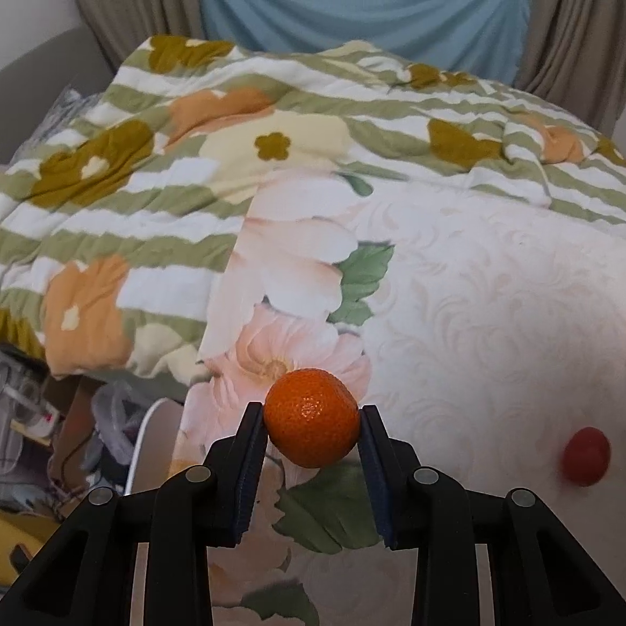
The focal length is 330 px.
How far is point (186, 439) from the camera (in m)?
0.150
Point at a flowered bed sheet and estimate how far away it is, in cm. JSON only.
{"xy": [93, 258], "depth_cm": 48.1}
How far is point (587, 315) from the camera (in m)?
0.178
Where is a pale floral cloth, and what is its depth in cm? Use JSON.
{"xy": [493, 326], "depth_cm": 17.9}
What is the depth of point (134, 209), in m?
0.528
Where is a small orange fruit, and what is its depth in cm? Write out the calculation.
Pixel: (310, 411)
Endpoints: (278, 379), (344, 455)
Span in the image = √((344 − 278)² + (455 − 379)²) = 101 px
Real span ≈ 3.4 cm
Distance from the camera = focal length × real span / span in the image = 330 × 3.4 / 101 = 11.1 cm
